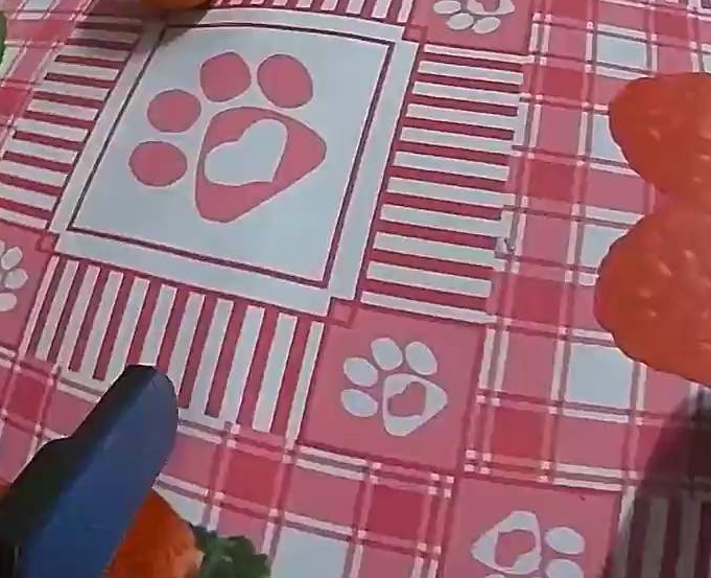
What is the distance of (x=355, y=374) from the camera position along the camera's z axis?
0.121m

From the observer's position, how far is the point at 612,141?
130mm

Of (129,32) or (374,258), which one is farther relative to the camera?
(129,32)

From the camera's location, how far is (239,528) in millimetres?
113

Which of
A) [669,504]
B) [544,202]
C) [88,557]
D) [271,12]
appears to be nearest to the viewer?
[88,557]

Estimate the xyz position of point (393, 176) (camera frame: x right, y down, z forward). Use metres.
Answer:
(0.008, -0.024, 0.134)

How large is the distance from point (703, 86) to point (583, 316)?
0.220 feet

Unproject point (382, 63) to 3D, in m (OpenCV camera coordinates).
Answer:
(0.006, -0.053, 0.145)

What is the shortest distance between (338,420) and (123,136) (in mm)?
86

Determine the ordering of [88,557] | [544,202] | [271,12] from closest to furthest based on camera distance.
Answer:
[88,557], [544,202], [271,12]

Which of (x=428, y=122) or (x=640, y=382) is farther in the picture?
(x=428, y=122)

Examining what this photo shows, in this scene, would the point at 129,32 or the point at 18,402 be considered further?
the point at 129,32

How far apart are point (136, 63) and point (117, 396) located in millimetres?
95

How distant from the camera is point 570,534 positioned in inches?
4.11

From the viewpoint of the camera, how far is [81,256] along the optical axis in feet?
0.451

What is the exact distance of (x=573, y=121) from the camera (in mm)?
132

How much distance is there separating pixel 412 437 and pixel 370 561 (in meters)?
0.024

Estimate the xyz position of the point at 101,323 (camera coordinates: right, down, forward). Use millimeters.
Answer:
(-55, 9, 131)

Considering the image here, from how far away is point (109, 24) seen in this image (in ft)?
0.535

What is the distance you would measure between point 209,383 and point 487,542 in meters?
0.060

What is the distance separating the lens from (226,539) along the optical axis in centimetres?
11.2

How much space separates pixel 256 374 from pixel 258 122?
58 millimetres

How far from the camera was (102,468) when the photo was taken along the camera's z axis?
0.090 metres
